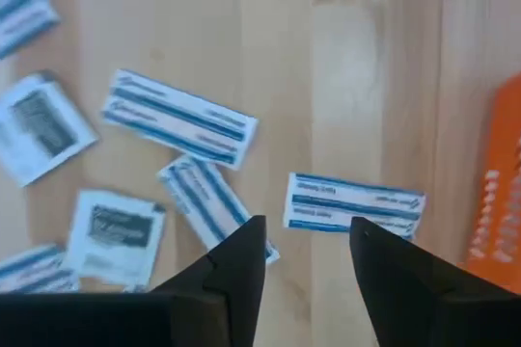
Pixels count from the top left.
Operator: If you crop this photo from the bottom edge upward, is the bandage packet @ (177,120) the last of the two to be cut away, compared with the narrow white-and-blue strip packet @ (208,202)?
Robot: yes
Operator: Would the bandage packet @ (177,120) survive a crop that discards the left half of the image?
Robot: no
